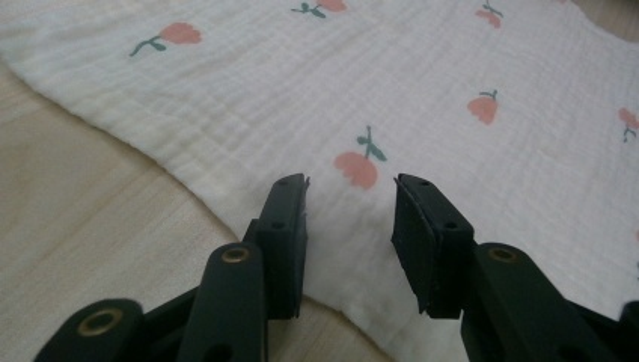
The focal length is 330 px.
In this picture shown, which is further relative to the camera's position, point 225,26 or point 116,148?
point 225,26

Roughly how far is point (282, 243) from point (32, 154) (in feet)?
0.304

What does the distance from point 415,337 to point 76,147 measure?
12.7 cm

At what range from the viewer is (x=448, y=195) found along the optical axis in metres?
0.132

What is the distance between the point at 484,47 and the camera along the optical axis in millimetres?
188

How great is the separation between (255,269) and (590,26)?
0.300m

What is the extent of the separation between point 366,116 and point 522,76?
0.358ft

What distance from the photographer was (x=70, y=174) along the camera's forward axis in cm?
10.3

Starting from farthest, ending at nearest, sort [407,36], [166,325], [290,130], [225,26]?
[407,36], [225,26], [290,130], [166,325]

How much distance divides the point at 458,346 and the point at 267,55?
0.136 metres

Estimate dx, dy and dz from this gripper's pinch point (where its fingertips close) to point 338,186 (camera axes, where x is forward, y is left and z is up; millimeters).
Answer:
(10, 3, 4)

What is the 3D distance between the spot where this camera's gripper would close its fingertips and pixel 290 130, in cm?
3.9

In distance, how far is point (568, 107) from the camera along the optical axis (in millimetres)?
181

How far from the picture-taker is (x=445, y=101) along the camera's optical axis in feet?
0.518

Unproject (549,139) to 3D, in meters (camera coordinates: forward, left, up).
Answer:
(0.163, -0.117, 0.021)

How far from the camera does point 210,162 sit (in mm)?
116

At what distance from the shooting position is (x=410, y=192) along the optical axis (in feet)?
0.279

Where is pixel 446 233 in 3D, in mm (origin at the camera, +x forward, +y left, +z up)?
(68, -27, -11)

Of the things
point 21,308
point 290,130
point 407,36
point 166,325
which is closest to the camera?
point 166,325

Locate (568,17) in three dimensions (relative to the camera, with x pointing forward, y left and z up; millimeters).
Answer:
(234, -181, 118)

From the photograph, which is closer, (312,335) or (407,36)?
(312,335)

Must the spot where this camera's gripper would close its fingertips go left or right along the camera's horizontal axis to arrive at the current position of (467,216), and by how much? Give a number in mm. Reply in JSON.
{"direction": "right", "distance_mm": 49}

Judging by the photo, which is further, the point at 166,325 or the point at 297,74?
the point at 297,74

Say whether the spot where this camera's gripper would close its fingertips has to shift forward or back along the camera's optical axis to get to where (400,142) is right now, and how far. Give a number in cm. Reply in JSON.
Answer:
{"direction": "forward", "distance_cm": 2.7}

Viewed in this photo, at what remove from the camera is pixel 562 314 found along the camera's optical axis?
0.052 meters

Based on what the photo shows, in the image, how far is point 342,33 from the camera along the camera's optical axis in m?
0.165
